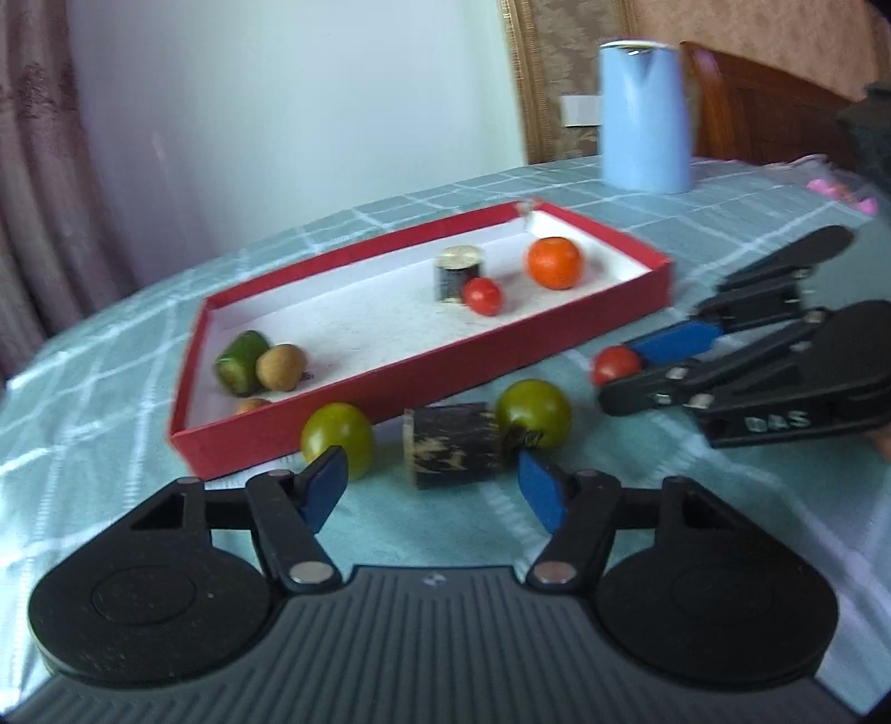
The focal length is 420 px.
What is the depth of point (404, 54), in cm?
90.7
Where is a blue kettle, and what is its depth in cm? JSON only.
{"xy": [645, 119], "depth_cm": 46.1}
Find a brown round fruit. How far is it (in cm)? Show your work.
Location: (283, 365)
Opposite edges: (281, 344), (281, 391)
Size in pixels = 391 - 344 = 47 px
True size ≈ 2.7 cm
Distance = focal length · true size / size in pixels = 420 · 2.7 / 47 = 24.1 cm
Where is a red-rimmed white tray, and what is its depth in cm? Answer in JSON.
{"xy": [385, 348], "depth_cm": 26.3}
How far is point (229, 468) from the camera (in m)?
0.183
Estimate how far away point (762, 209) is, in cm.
41.4
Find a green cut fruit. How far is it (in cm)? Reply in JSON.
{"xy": [236, 365], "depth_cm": 23.2}
